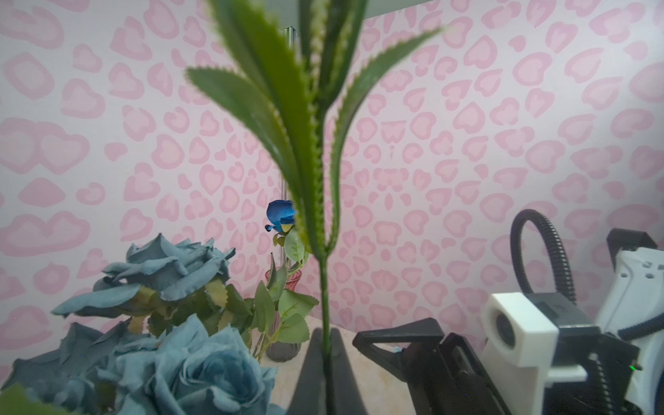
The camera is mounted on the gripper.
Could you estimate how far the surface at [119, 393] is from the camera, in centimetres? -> It's about 11.0 cm away.
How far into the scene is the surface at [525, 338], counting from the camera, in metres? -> Approximately 0.141 m.
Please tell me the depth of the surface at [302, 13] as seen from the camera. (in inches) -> 2.5 in.
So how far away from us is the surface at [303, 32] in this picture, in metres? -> It's about 0.067 m away.
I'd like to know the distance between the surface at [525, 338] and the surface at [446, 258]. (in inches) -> That's roughly 23.6 in.
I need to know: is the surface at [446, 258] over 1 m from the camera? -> no
